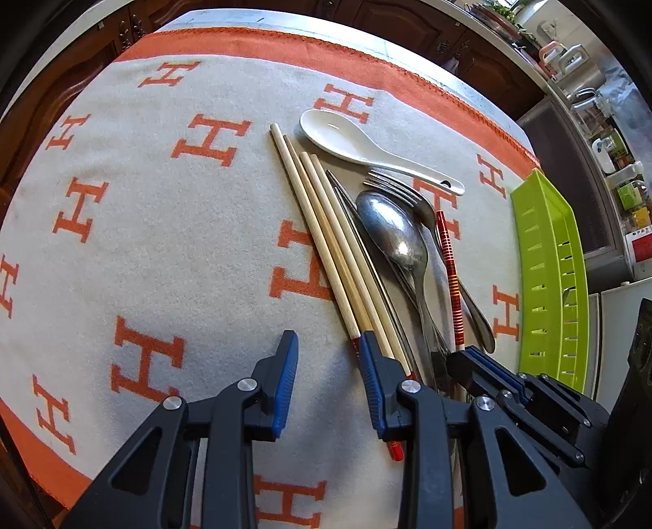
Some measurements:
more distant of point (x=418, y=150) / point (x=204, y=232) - Point (x=418, y=150)
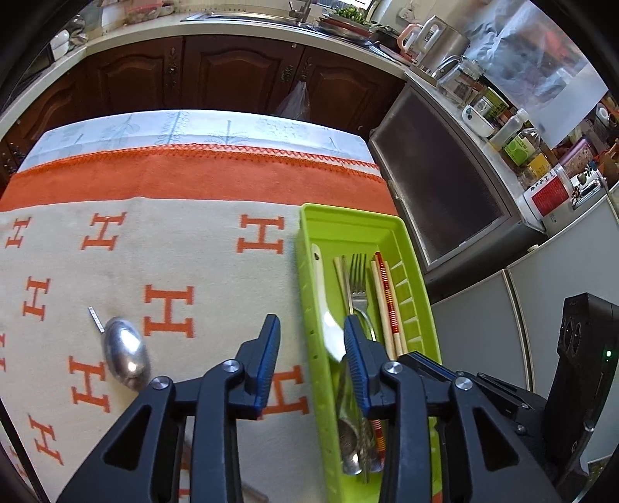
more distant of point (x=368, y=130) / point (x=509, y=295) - Point (x=368, y=130)
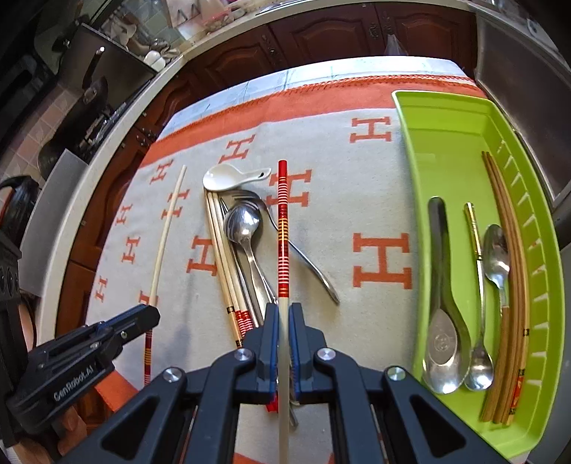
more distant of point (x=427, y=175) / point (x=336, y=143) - Point (x=336, y=143)
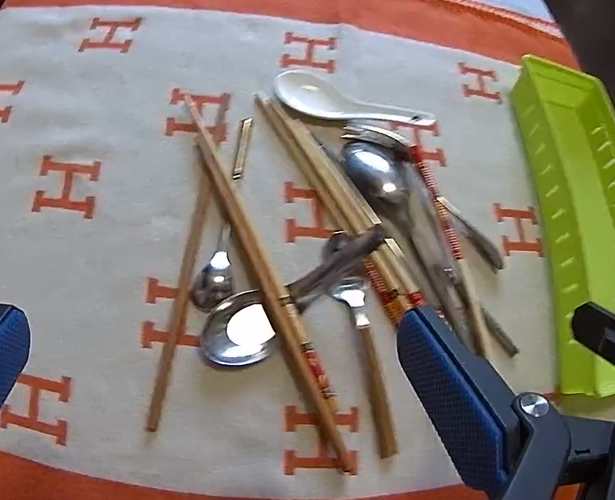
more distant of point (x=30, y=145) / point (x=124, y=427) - Point (x=30, y=145)
